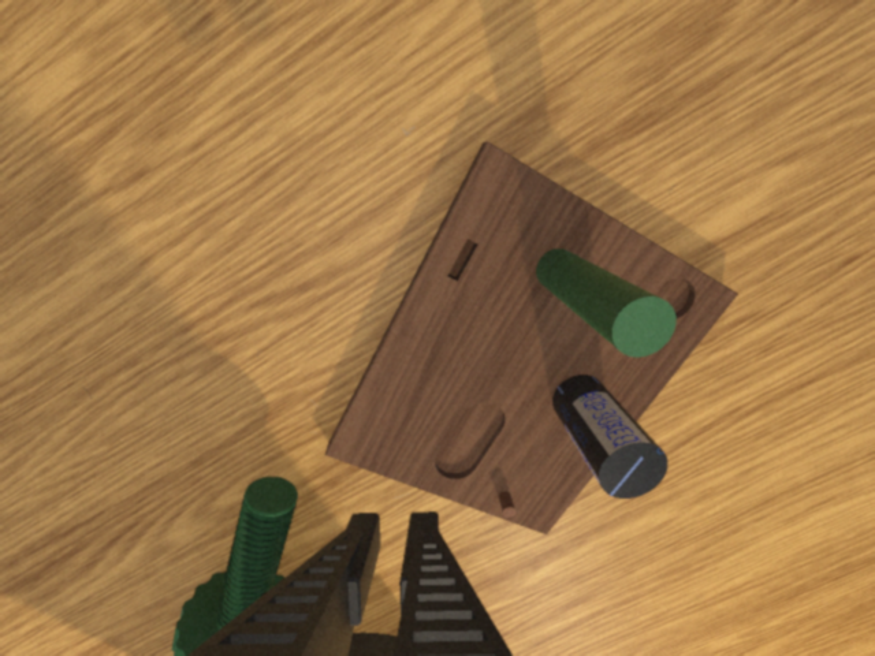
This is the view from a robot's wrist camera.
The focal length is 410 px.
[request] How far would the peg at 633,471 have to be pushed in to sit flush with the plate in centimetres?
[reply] 4
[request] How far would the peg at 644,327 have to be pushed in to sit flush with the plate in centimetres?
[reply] 6
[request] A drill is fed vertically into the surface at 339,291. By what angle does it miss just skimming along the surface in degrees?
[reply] 90
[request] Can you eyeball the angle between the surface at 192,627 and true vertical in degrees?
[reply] 0
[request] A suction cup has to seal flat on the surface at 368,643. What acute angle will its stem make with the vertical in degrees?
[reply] 88
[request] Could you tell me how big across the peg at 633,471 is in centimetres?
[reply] 2
